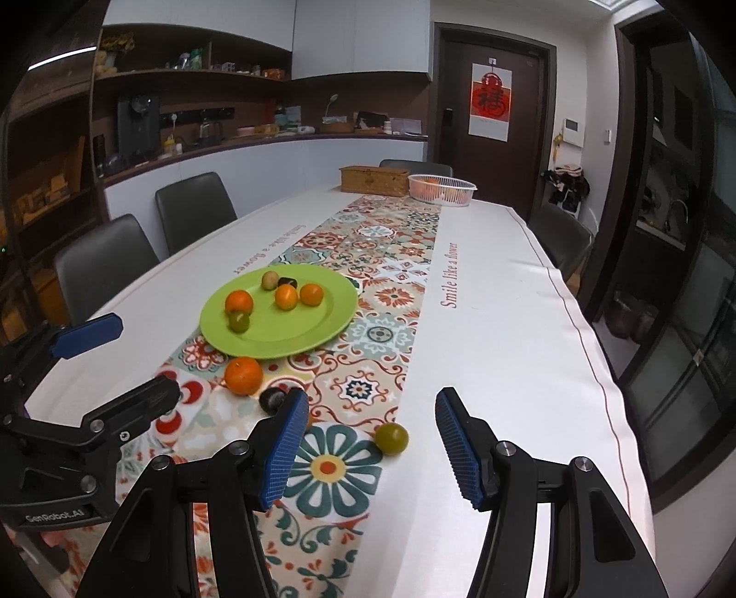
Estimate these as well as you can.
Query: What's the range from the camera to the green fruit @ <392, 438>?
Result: 21.2 cm
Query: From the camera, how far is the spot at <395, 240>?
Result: 61.1 cm
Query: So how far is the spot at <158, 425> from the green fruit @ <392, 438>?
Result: 23.8 cm
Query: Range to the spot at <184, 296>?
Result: 41.4 cm
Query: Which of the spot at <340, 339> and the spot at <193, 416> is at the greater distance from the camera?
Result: the spot at <340, 339>
